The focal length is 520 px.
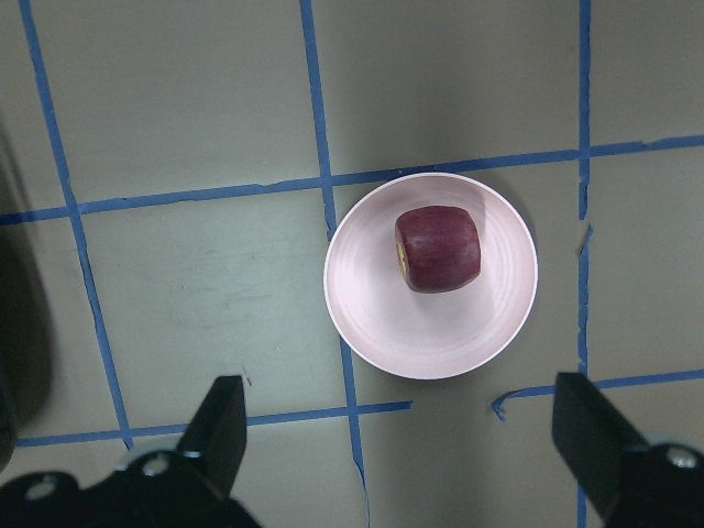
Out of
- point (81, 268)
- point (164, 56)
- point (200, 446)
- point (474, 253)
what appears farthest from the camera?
point (81, 268)

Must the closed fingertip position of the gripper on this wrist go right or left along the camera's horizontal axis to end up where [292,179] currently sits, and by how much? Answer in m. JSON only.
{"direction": "left", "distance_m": 0.076}

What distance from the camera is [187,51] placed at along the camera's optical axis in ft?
1.483

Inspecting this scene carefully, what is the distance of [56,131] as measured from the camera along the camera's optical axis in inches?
18.35

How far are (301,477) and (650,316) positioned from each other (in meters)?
0.401

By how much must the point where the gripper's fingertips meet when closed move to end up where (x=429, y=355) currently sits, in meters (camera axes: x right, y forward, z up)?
(0.057, 0.352, -0.054)

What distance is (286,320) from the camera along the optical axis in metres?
0.515

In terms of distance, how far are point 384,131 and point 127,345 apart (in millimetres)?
332

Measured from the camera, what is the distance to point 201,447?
4.29 inches

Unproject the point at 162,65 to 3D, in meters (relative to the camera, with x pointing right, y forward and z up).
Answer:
(-0.176, 0.454, 0.174)

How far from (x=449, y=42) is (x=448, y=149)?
0.092 meters

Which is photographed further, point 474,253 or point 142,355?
point 142,355

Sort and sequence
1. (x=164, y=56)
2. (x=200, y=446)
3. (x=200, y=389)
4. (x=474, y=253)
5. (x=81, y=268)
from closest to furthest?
(x=200, y=446) < (x=474, y=253) < (x=164, y=56) < (x=81, y=268) < (x=200, y=389)

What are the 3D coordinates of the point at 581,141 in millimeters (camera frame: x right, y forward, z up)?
(204, 476, 112)

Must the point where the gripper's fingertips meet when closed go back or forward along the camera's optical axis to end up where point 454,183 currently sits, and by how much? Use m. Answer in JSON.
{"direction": "forward", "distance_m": 0.301}

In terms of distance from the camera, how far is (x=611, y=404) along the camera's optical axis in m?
0.123

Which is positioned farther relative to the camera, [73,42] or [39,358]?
[39,358]

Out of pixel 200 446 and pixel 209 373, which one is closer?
pixel 200 446

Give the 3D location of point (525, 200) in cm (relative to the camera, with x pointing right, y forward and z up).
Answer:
(15.6, 48.8, 5.8)

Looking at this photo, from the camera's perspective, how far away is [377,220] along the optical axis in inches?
18.93

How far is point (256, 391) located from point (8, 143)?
330mm

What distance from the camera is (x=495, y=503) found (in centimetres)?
56.9

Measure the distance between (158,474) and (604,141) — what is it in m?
0.487

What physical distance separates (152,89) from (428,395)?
0.397 metres

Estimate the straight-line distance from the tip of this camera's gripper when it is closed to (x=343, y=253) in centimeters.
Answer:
32.6

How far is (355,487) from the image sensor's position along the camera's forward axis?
1.843ft

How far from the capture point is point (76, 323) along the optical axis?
0.511 metres
